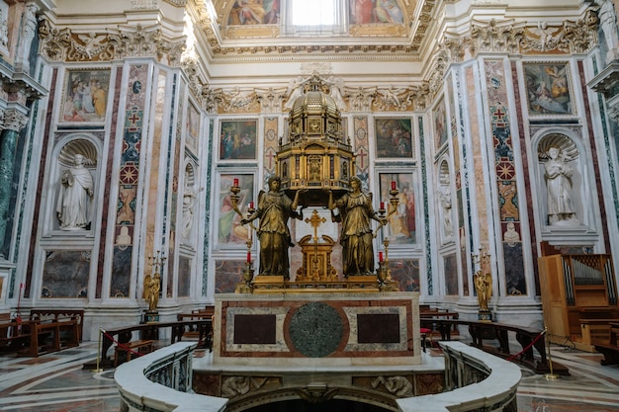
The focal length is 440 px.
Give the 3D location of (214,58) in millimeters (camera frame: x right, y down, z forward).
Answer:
(-3864, -5966, 17859)

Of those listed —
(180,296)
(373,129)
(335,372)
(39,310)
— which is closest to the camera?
(335,372)

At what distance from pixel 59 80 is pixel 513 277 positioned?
47.5ft

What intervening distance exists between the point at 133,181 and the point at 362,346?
8848 mm

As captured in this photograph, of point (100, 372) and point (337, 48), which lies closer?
point (100, 372)

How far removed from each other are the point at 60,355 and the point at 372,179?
37.9 feet

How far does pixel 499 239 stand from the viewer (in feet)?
40.0

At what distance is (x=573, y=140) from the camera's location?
13.2 meters

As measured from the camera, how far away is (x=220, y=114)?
694 inches

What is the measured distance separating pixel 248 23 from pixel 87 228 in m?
10.7

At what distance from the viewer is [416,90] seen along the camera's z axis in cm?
1730

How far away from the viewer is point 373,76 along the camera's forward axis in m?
17.7

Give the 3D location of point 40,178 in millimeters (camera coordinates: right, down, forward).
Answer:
(-7822, -804, 12805)

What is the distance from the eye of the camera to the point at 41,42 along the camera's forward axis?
13.2m

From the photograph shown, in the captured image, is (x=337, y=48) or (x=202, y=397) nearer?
(x=202, y=397)

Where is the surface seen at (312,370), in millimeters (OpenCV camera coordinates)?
(48, 2269, 6098)

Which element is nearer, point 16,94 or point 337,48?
point 16,94

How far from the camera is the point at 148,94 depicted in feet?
43.1

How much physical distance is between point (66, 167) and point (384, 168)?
1082 cm

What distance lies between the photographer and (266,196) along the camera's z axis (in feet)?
25.1

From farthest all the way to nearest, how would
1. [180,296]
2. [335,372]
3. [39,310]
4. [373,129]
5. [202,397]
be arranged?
1. [373,129]
2. [180,296]
3. [39,310]
4. [335,372]
5. [202,397]

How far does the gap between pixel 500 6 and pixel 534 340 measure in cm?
1094

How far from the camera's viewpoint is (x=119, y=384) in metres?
3.50
